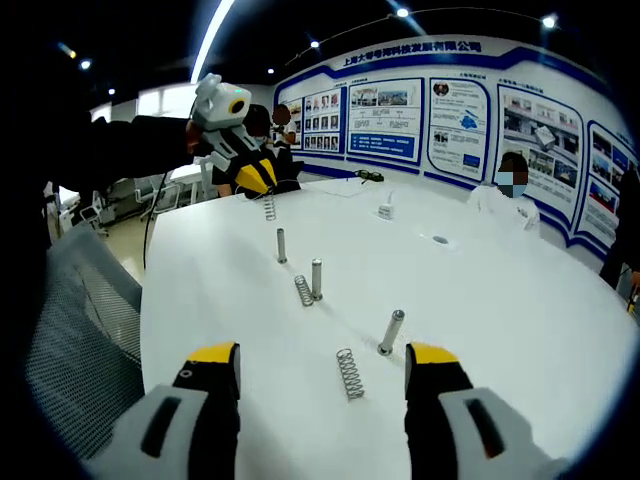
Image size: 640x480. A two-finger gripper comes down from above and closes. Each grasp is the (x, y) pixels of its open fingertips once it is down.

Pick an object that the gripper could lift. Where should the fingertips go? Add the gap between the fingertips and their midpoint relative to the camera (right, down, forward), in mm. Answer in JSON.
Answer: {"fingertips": [[389, 316], [393, 357]], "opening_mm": 54, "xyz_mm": [67, 86, 186]}

